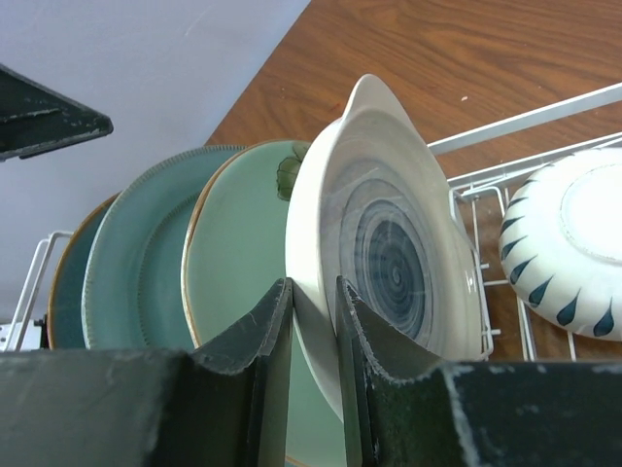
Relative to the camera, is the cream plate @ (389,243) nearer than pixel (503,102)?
Yes
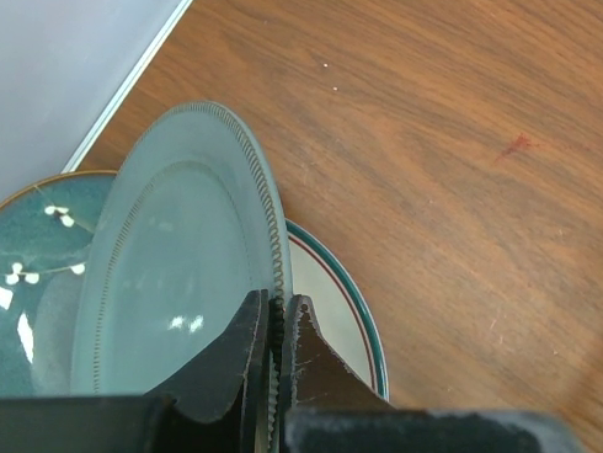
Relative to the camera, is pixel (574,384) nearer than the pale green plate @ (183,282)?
No
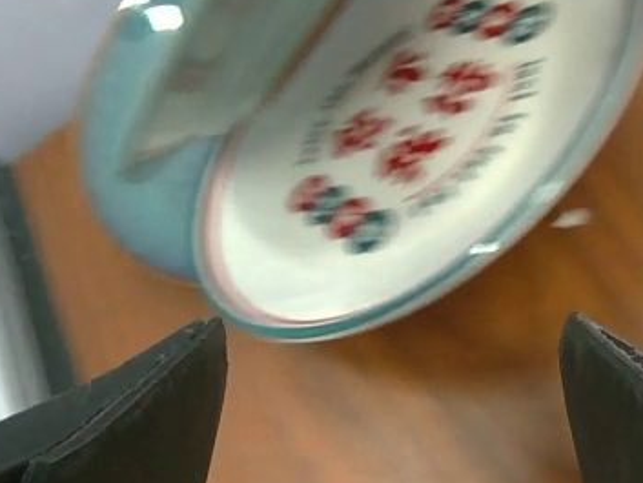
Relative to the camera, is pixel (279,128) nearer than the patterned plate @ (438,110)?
No
